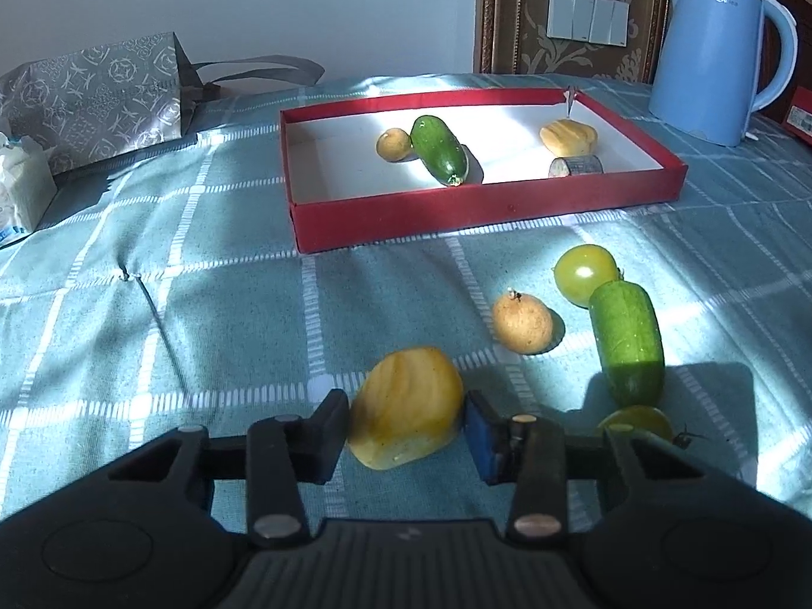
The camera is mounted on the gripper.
Suppose a robot must pull the grey bag at (93, 105), not push it, so it ends up further off-centre in the image. Which side of the grey bag at (93, 105) should the gripper hold, right or left?
left

Sweeping your eyes across from the right edge, would the cucumber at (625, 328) be seen after or before the midpoint?
before

